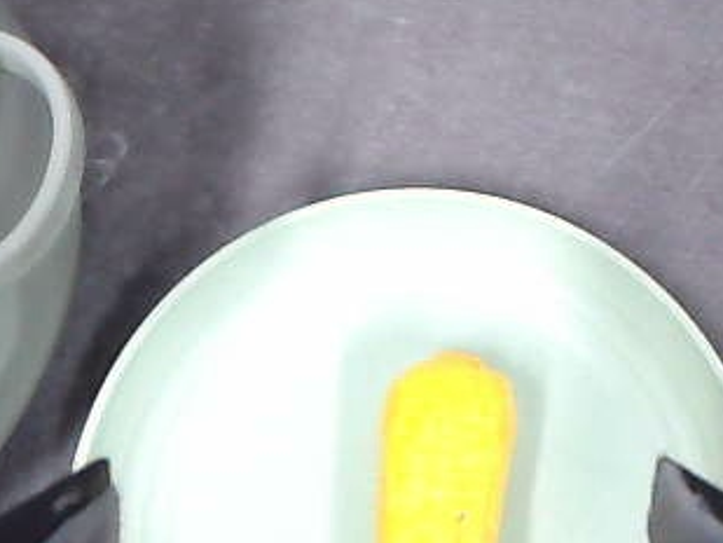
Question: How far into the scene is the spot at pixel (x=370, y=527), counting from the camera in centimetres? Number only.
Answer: 32.0

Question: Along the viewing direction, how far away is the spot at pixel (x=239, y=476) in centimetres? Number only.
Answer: 32.7

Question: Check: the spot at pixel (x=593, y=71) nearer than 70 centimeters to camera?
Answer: Yes

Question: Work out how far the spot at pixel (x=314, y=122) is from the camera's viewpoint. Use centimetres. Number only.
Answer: 37.6

